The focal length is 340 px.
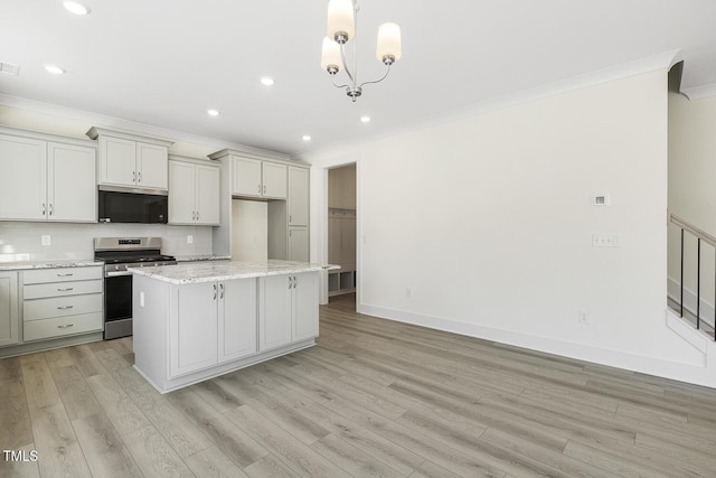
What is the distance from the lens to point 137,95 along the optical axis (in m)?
3.73

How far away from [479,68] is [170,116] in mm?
3750

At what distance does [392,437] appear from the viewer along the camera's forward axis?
6.90 ft

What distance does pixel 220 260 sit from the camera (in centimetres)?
505

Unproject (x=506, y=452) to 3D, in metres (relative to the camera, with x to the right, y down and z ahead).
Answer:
(0.84, 1.21, 1.95)

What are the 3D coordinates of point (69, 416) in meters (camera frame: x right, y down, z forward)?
(-1.94, 1.20, 2.31)

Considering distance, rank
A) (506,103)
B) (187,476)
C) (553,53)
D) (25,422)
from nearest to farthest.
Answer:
(187,476), (25,422), (553,53), (506,103)

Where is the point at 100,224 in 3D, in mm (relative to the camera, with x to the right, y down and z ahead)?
(-3324, -187, 4430)

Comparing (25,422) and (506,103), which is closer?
(25,422)

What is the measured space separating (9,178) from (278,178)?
10.3 ft

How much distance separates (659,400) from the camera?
2555mm

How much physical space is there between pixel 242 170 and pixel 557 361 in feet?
15.5

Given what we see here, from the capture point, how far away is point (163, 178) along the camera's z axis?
15.1ft

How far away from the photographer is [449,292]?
4.35m

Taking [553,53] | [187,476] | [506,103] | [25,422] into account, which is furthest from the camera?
[506,103]

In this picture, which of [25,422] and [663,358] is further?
[663,358]

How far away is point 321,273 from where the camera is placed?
595 centimetres

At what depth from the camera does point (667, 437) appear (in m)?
2.10

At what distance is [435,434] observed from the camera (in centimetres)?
212

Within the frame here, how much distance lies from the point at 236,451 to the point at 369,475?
772 mm

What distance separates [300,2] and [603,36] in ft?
7.45

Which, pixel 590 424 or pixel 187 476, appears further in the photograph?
pixel 590 424

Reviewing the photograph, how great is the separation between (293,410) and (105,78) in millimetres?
3523
